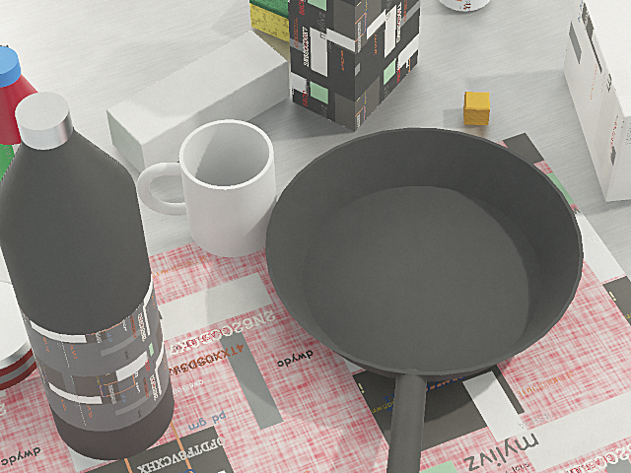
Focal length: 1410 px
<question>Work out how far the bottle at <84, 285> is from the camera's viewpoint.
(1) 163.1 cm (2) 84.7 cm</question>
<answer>2</answer>
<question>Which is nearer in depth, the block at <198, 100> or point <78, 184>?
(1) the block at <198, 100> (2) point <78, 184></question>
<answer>2</answer>
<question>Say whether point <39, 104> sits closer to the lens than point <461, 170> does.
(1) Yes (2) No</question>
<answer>1</answer>
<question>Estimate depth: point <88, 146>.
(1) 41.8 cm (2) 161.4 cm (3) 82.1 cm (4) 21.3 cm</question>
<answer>3</answer>
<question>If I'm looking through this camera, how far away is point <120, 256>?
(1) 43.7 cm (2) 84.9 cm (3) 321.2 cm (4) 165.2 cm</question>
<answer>2</answer>
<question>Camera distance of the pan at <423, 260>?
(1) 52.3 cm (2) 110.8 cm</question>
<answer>2</answer>
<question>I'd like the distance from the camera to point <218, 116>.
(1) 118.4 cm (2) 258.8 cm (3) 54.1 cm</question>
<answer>1</answer>
